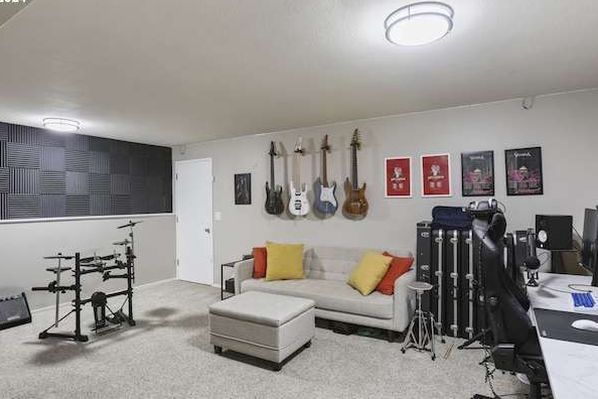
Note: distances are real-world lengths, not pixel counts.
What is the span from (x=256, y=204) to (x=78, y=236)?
2.53 metres

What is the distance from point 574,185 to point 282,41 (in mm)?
3038

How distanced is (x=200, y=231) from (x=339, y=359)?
361 cm

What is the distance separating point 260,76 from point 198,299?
135 inches

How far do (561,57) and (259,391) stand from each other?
10.7ft

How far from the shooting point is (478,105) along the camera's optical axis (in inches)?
140

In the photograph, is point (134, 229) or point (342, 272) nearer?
point (342, 272)

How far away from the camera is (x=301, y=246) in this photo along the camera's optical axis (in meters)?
4.36

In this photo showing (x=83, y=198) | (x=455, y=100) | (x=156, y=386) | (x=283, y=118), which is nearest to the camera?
(x=156, y=386)

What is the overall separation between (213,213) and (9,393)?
3452 millimetres

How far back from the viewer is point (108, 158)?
17.1 feet

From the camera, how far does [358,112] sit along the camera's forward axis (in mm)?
3873

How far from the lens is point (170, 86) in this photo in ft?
9.51

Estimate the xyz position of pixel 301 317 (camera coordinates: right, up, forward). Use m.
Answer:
(0.02, -1.09, 3.07)

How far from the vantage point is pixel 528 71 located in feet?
8.64

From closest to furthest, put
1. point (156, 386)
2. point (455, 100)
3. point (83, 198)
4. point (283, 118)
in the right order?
point (156, 386) < point (455, 100) < point (283, 118) < point (83, 198)

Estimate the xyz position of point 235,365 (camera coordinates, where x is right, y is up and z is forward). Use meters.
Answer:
(-0.55, -1.44, 2.89)

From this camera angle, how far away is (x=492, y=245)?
182 centimetres

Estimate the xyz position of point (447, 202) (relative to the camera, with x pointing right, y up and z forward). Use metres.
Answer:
(1.66, -0.03, 3.73)

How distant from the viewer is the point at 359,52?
7.49ft

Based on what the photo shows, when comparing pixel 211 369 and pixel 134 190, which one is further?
pixel 134 190

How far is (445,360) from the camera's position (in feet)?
9.50

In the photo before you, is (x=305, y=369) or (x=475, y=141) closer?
(x=305, y=369)
